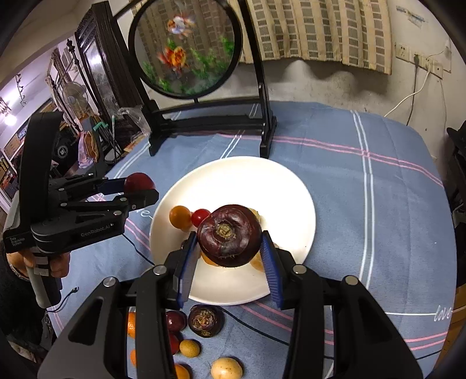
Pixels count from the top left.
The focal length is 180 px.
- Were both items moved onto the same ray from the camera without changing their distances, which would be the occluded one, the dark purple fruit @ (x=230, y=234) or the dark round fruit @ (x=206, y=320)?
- the dark round fruit
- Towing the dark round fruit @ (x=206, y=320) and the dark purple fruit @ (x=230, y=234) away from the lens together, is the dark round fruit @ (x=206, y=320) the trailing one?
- no
